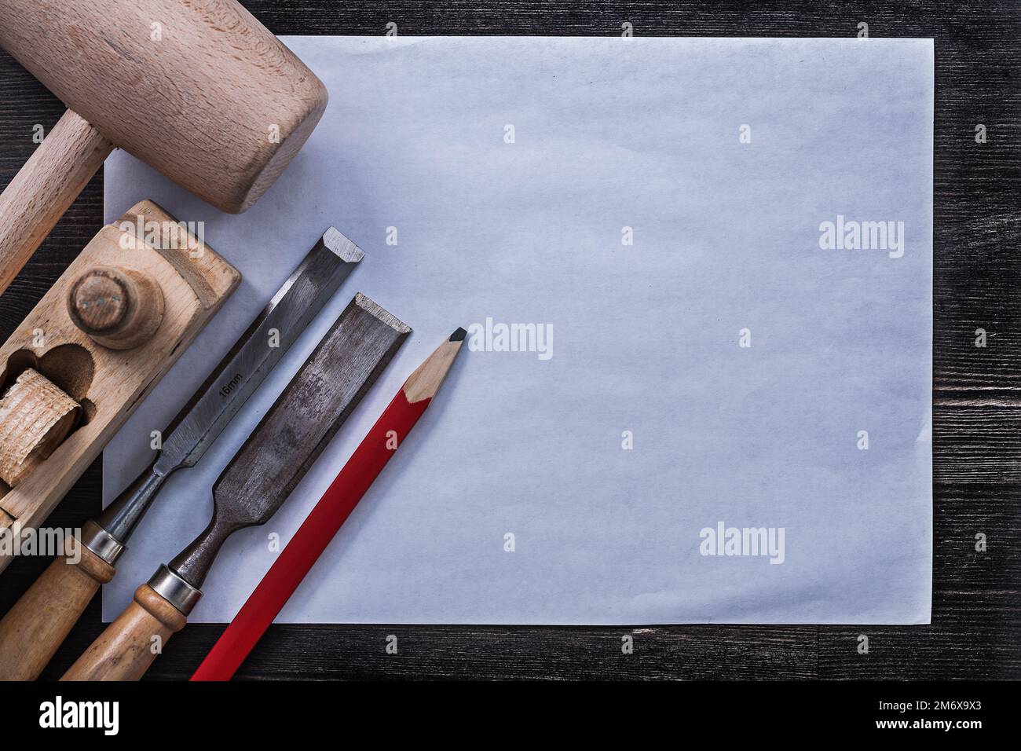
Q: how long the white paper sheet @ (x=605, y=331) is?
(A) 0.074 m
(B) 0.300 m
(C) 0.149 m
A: (B)
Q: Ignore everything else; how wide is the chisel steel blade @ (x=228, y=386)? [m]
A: 0.015 m.
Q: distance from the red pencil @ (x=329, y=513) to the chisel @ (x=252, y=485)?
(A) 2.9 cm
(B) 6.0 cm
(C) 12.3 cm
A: (A)
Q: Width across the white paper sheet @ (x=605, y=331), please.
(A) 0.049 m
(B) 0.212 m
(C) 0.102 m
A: (B)
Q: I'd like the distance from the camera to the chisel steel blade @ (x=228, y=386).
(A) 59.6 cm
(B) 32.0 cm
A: (B)
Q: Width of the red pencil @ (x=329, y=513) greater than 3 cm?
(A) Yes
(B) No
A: (B)
